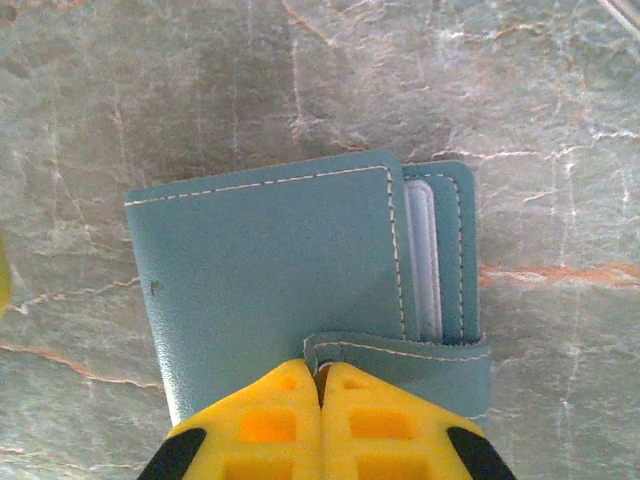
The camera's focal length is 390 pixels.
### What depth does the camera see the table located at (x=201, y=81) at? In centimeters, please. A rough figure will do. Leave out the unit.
10

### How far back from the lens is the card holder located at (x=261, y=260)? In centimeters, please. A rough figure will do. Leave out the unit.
9

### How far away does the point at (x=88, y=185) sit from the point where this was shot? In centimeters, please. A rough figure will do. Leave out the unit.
11

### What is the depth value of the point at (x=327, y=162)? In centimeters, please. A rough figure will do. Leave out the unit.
9

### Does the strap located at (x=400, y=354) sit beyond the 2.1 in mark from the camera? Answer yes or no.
yes

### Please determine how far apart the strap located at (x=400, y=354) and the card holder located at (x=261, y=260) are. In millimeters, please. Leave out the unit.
39

